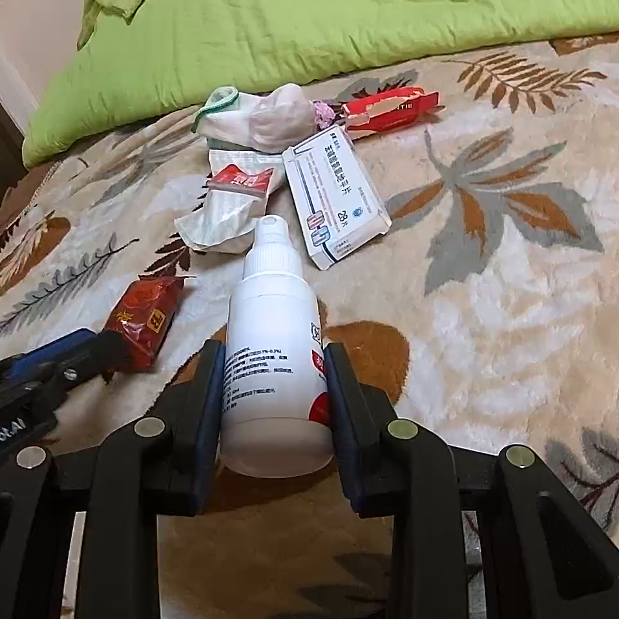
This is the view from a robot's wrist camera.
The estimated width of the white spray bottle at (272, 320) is 2.9 cm.
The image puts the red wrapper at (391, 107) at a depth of 28.2 cm.
